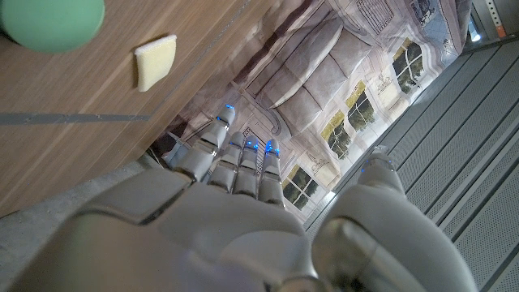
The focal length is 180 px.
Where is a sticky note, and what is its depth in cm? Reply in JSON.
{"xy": [154, 60], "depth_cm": 32.0}
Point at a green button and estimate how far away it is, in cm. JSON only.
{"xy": [49, 23], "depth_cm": 13.7}
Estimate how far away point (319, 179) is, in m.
0.99
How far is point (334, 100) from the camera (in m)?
0.86
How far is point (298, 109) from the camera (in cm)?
82.1
